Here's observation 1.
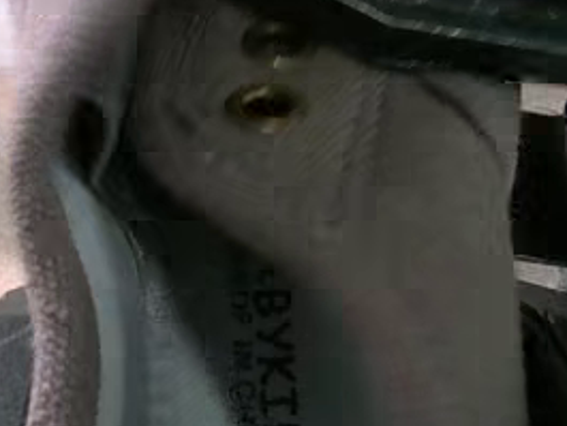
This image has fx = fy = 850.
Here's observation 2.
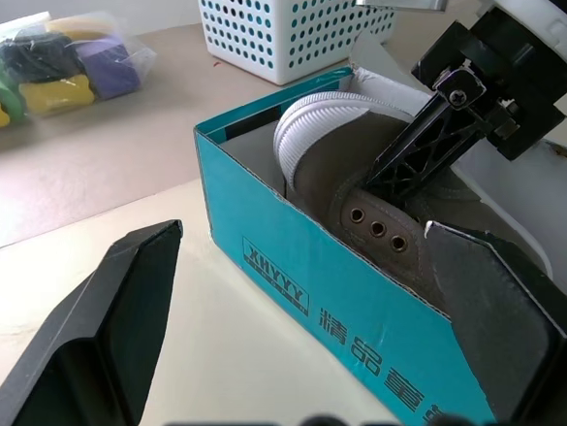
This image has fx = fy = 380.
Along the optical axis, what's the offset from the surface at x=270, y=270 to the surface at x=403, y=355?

around -4.7 cm

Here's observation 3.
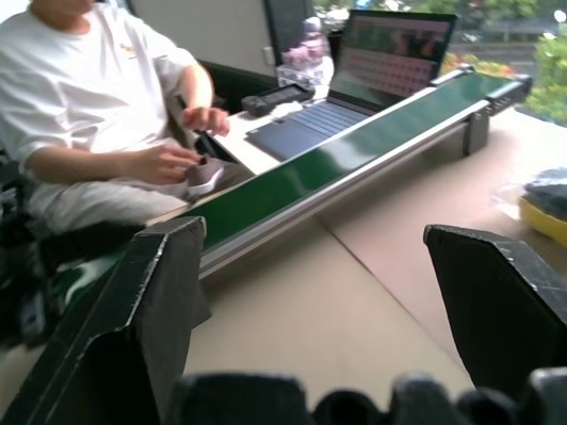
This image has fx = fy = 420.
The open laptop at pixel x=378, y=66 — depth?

around 93.9 cm

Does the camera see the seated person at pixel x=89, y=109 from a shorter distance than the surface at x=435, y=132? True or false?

false

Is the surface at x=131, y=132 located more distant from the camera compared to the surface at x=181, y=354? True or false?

true

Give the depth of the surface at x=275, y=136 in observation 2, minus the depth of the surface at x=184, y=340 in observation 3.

11.4 cm

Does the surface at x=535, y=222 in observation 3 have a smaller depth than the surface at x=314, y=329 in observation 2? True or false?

false

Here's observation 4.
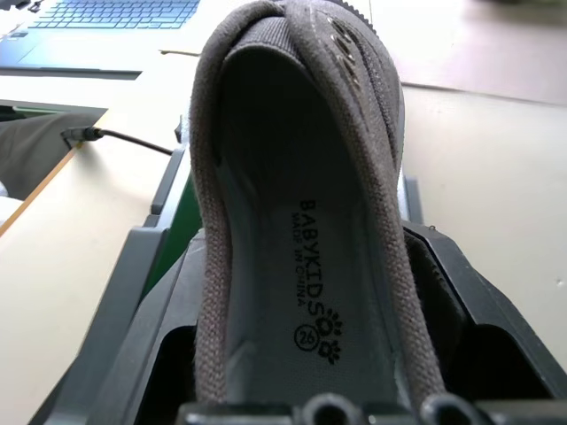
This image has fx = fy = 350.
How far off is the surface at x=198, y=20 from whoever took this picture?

around 42.5 cm

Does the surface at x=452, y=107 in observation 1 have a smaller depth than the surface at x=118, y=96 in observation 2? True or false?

true

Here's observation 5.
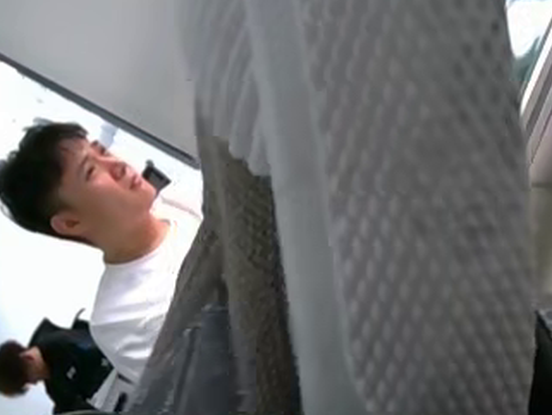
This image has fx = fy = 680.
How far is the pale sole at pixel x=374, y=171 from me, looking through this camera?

around 5.9 cm

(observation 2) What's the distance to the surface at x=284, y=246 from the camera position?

around 17.0 cm

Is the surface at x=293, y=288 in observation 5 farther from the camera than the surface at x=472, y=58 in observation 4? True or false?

false

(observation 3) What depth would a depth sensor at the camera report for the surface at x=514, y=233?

around 43.0 cm

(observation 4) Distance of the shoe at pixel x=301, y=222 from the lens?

around 9.5 cm

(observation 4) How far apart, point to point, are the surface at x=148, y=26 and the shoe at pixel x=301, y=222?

around 46.4 cm

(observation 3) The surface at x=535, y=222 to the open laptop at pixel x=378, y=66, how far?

around 62.0 cm

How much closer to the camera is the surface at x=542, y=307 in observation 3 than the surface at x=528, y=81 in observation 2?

7.0 cm

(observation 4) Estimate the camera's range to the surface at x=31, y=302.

around 17.9 cm

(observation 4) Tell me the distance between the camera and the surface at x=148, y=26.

around 44.5 cm

